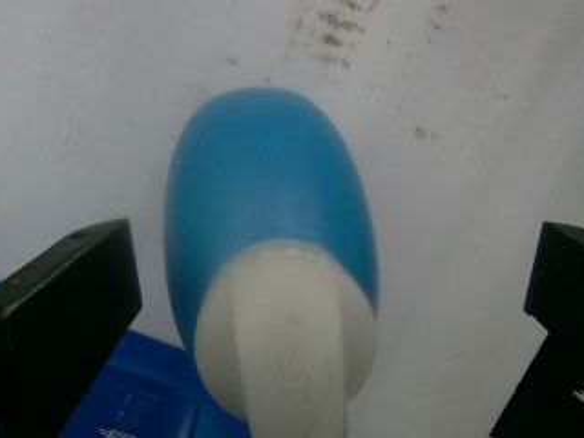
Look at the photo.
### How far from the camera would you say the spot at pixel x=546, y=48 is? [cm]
25.3

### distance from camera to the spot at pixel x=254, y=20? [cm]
23.1

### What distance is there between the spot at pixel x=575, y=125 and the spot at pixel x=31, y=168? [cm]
35.0

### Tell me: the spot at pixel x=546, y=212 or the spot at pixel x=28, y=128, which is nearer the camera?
spot at pixel x=28, y=128

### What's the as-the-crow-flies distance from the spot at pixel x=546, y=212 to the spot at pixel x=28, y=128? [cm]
33.9

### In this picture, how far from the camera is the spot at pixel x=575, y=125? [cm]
26.6

